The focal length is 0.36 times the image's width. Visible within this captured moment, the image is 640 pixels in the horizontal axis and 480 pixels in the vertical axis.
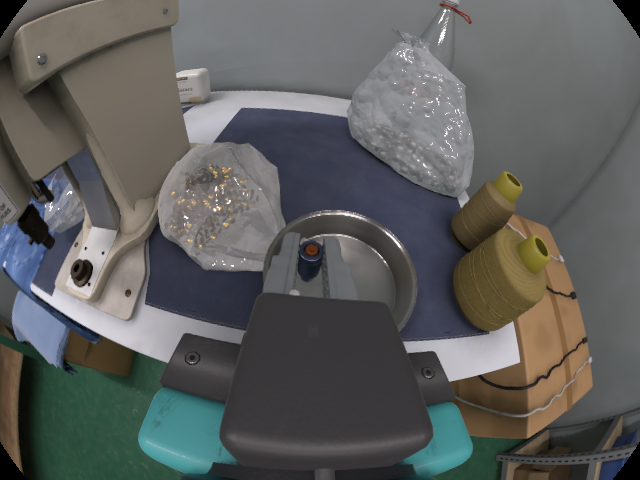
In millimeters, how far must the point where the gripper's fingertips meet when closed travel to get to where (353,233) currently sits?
109

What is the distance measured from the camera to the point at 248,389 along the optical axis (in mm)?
27

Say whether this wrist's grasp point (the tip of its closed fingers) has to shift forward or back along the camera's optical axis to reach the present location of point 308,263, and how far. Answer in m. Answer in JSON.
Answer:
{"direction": "back", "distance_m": 0.022}

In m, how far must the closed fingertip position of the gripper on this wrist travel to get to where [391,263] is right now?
0.12

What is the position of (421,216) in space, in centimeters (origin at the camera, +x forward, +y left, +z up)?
(32.7, -15.7, 3.6)

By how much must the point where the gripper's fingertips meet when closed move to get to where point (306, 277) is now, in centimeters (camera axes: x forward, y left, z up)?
(-0.5, 0.3, -2.4)

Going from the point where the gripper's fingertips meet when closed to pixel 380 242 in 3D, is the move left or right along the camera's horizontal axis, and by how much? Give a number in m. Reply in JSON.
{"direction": "right", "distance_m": 0.076}

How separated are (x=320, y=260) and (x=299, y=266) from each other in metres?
0.02

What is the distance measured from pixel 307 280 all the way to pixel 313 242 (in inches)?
1.44

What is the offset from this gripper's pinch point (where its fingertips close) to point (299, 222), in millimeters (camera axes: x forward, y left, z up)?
(70, 15, 22)

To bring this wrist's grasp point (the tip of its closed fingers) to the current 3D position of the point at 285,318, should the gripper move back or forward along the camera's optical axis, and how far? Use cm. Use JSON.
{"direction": "back", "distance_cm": 12.6}

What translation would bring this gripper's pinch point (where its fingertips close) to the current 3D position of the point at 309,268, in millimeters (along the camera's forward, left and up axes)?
(-17, 0, -16)

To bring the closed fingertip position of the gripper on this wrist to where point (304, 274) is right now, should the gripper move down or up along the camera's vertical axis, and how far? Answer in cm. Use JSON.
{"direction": "down", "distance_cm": 2.1}

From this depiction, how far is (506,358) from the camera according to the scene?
204 millimetres

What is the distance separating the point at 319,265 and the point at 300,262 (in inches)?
0.52

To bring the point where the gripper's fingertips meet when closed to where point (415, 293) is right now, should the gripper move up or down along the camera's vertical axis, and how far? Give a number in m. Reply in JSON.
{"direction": "down", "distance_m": 0.048}

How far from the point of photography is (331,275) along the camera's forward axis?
11.8 cm

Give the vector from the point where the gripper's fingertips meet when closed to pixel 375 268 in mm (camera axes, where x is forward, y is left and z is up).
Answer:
(81, -69, -28)

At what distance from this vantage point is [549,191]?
75.7 centimetres

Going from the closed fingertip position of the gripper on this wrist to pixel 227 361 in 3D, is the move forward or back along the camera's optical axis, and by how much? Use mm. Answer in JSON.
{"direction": "back", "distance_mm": 117}
